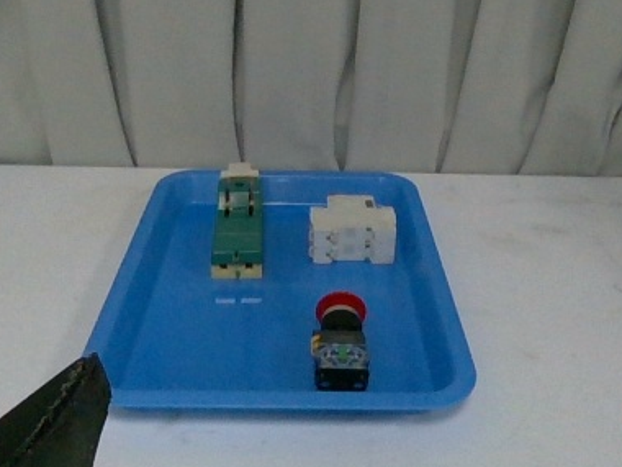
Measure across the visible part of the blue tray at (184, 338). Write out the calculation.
Physical size ~ 26.2 cm
Edges: (111, 288), (450, 293)
Size in pixels = sqrt((450 - 111)**2 + (293 - 288)**2) = 339 px
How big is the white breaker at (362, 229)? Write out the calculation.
Physical size ~ 7.5 cm
Edges: (310, 229), (395, 229)
Size in pixels = 395 - 310 = 85 px
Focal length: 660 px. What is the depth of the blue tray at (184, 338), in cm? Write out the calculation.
Distance from the camera = focal length * physical size / size in pixels = 660 * 26.2 / 339 = 51.0 cm
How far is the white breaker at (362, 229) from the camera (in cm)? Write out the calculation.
Distance from the camera = focal length * physical size / size in pixels = 660 * 7.5 / 85 = 58.2 cm
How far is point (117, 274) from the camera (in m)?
0.574
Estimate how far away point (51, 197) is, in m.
0.694
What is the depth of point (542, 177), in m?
0.752
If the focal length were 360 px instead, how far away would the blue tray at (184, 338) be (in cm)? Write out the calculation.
Distance from the camera = focal length * physical size / size in pixels = 360 * 26.2 / 339 = 27.8 cm
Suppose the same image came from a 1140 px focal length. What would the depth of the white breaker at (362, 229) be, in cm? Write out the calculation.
Distance from the camera = focal length * physical size / size in pixels = 1140 * 7.5 / 85 = 100.6 cm
